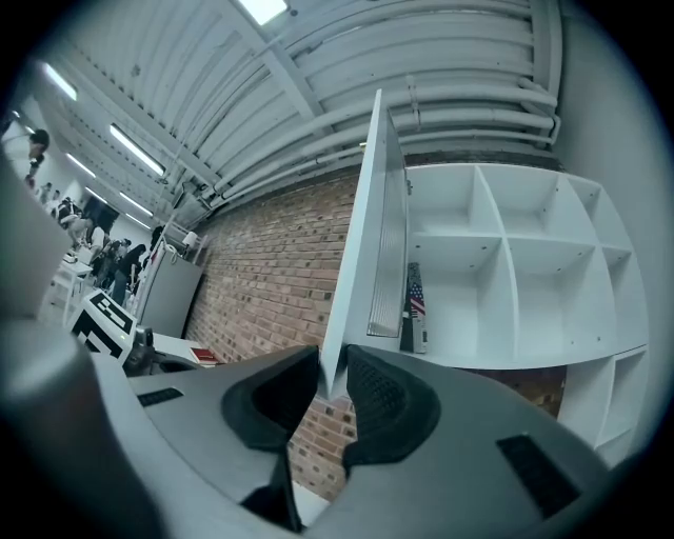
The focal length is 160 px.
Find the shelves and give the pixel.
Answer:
(504, 274)

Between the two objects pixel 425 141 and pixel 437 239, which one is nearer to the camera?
pixel 437 239

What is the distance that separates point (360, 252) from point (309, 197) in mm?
1306

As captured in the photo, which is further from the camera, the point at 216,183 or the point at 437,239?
the point at 216,183

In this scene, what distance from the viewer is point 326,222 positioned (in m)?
1.04

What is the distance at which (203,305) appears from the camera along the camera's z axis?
1.39 metres

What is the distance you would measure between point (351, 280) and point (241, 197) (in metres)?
2.70

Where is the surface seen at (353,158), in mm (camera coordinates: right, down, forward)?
(168, -947, 1245)

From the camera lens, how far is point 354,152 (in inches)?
42.52

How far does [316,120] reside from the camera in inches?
34.95

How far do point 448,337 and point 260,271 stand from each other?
119.4 cm

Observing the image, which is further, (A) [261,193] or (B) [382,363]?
(A) [261,193]

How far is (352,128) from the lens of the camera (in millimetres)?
920

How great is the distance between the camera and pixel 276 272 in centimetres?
106.2

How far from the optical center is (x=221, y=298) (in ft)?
4.14

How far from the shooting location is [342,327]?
0.355 ft

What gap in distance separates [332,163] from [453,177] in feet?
3.92

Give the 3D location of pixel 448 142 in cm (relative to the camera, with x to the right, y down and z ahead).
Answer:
(83.9, -91.0, 84.9)
